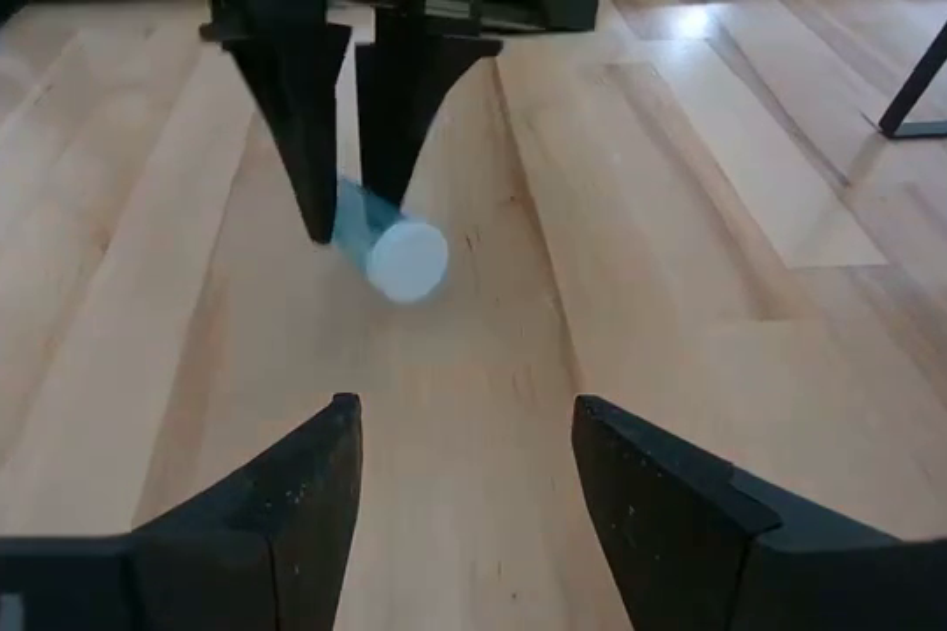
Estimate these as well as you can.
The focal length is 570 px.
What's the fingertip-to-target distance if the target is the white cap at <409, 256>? Close to 81 millimeters.
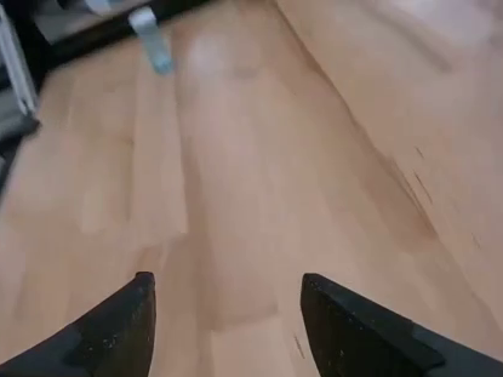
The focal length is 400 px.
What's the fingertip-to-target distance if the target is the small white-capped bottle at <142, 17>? Close to 397 millimeters.
